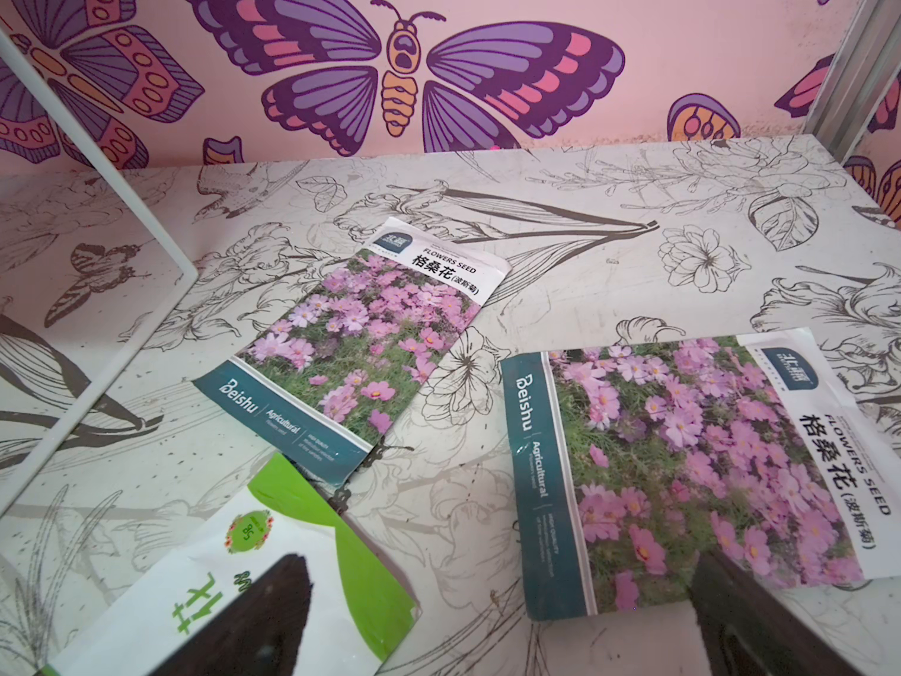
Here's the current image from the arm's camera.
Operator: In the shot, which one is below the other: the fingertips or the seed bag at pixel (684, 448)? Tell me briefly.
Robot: In the shot, the fingertips are below the seed bag at pixel (684, 448).
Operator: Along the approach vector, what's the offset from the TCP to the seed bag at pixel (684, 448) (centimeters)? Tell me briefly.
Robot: Estimated 8.6 centimeters.
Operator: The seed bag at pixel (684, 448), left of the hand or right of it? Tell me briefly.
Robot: Confirmed: right.
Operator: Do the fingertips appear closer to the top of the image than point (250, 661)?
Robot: Yes.
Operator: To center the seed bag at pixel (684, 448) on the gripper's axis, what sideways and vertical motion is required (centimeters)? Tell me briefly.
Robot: Move 8.5 centimeters to the right and 3.3 centimeters down.
